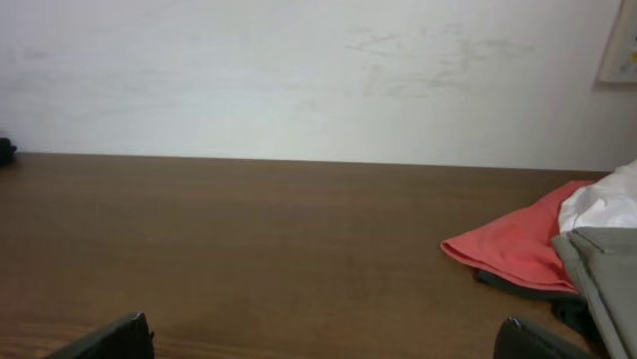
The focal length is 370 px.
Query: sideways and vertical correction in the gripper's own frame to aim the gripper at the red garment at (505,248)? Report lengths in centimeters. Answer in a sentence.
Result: The sideways and vertical offset from the gripper's axis to the red garment at (505,248) is 19.4 cm right and 14.4 cm down.
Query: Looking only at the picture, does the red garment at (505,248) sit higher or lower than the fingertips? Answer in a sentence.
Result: In the picture, the red garment at (505,248) appears higher than the fingertips.
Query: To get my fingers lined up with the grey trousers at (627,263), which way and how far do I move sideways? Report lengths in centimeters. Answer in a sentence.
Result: The left/right gap between the gripper fingers and the grey trousers measures 27.4 cm right.
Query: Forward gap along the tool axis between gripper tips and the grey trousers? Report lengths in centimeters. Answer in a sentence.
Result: Looking down the gripper's axis, the fingertips are behind the grey trousers by 20.7 cm.
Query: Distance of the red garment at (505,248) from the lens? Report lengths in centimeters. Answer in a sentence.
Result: The red garment at (505,248) is at a depth of 39.7 cm.
